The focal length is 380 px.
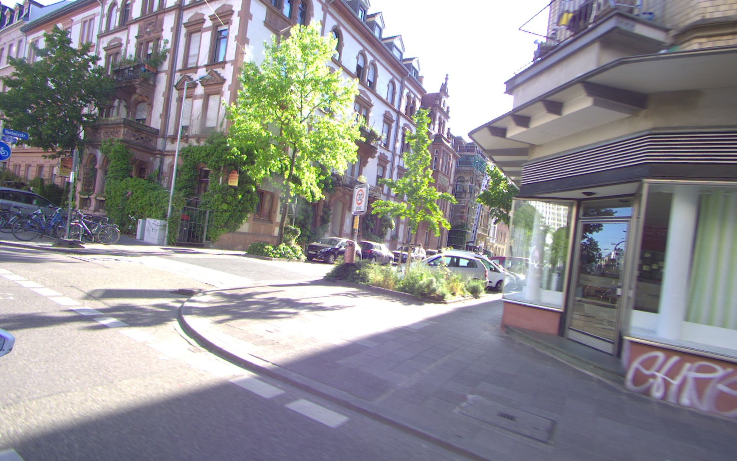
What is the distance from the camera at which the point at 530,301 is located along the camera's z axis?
7494 mm

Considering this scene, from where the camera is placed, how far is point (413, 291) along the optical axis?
11102 millimetres

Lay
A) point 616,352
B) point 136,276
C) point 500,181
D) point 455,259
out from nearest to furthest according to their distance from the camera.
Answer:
1. point 616,352
2. point 136,276
3. point 455,259
4. point 500,181

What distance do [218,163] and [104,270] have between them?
10.0 metres

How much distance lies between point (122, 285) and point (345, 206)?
20.8m

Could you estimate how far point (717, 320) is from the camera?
5.02m

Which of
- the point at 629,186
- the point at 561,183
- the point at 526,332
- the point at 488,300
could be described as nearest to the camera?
the point at 629,186

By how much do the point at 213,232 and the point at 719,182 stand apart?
1811 cm

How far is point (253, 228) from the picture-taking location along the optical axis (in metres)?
20.7

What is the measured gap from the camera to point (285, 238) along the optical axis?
19.5 metres

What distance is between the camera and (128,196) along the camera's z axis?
18396mm

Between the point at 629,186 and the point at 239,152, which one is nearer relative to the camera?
the point at 629,186

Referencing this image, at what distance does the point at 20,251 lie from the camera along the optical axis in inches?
415

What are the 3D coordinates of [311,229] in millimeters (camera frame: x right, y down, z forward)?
(-3918, -712, 25077)

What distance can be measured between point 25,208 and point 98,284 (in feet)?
40.3

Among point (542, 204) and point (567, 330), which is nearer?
point (567, 330)

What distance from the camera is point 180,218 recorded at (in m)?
16.7

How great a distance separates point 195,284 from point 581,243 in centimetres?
831

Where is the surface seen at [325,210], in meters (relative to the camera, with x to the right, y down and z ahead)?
(-3.03, -1.95, 25.71)

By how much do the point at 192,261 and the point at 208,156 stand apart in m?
7.30

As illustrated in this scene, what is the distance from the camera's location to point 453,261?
51.9ft

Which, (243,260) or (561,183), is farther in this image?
(243,260)

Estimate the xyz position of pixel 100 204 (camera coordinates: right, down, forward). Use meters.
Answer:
(-15.06, -1.97, 21.13)
